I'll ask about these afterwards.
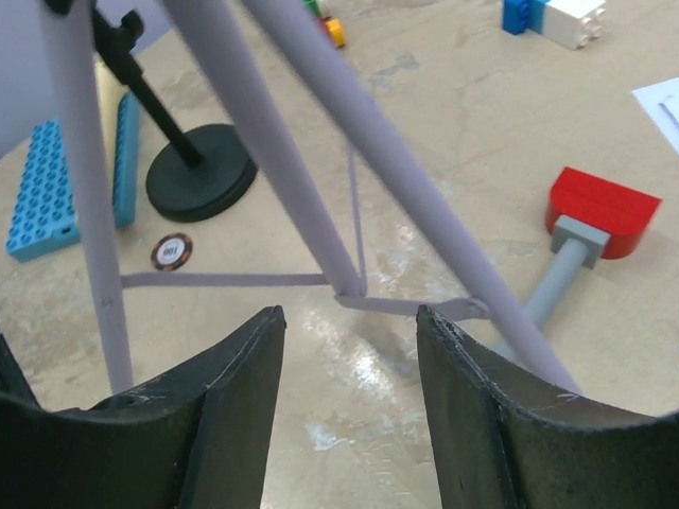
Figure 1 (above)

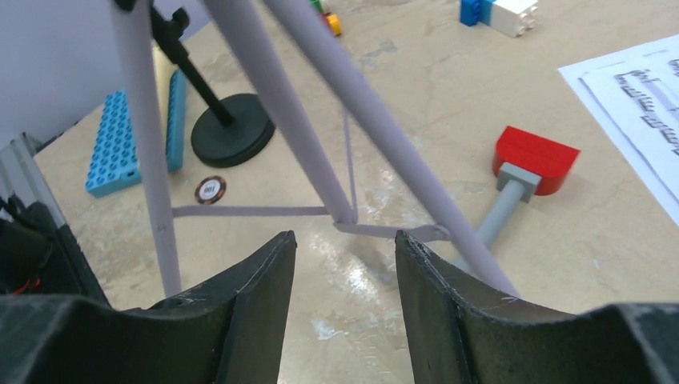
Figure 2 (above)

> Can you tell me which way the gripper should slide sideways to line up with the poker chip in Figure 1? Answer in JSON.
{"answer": "left"}
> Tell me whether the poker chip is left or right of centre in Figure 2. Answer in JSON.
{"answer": "left"}
